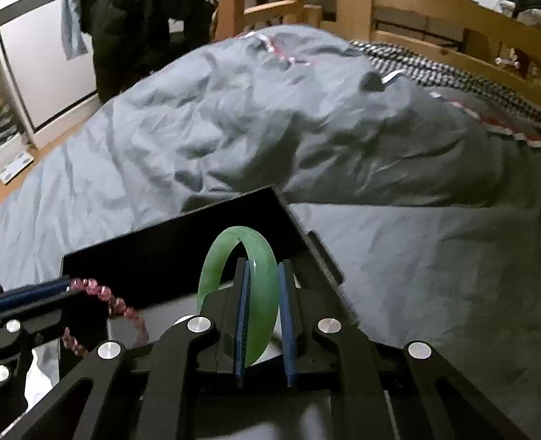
Measured from the camera, the spot at [346, 389] is 0.06 meters away.
The distance from the camera to the spot at [46, 269] is 0.22 meters.
The distance from the spot at [46, 269] to the spot at [280, 363] is 0.24 meters.
A string stretched from the spot at [315, 438] to the spot at [346, 389] would measure 0.13 meters.
The camera is separated from the spot at [315, 438] by 0.14 meters.
